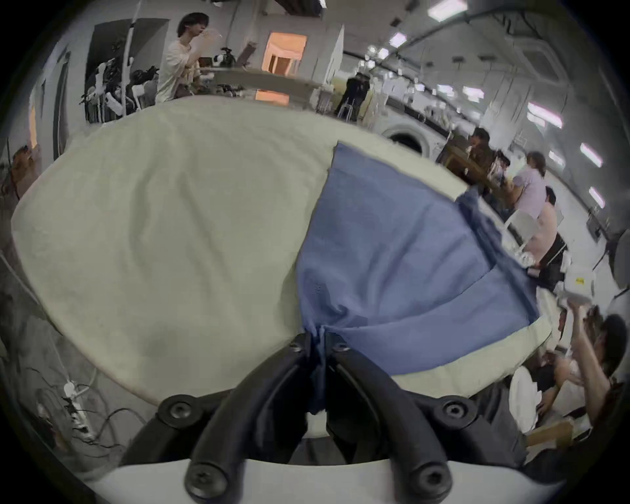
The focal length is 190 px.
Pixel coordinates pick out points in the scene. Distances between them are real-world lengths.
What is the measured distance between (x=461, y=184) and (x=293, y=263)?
124.0 cm

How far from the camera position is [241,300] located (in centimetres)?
12.4

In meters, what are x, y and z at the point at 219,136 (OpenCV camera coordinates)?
(-0.172, -0.209, 0.266)

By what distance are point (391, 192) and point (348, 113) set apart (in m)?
6.021

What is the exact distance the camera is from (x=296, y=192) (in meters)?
0.215

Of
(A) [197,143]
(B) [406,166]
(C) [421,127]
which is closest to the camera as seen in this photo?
(A) [197,143]

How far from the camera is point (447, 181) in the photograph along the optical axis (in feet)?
2.226

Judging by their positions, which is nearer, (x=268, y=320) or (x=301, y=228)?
(x=268, y=320)

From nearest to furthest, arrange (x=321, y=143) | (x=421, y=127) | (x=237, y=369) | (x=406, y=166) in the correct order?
1. (x=237, y=369)
2. (x=321, y=143)
3. (x=406, y=166)
4. (x=421, y=127)

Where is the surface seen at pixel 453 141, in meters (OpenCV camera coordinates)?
(1.300, -1.051, 1.238)

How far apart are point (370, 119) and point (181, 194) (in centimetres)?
151.0

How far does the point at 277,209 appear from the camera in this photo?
18.7 cm

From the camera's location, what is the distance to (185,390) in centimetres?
7.6

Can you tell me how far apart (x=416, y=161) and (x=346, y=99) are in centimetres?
560.4

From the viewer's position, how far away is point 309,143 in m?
0.341

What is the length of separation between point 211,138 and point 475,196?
2.181 feet

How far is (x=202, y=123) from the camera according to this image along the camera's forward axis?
0.977 feet

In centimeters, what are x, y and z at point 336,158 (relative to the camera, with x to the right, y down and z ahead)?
(3.9, -17.0, 31.0)

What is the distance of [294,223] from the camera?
7.21 inches

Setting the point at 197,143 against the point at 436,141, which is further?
the point at 436,141

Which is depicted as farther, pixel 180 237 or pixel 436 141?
pixel 436 141

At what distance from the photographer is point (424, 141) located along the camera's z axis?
1.100 m

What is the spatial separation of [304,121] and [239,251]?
22.05 inches
